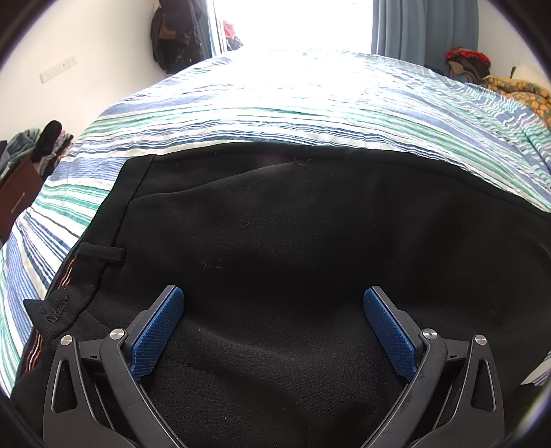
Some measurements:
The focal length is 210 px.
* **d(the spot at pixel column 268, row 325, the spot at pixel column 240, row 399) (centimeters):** 4
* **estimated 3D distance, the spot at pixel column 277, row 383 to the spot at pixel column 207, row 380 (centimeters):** 3
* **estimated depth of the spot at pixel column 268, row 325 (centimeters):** 9
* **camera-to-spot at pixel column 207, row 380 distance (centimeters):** 7
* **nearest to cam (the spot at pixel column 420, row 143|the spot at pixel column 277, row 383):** spot at pixel column 277, row 383
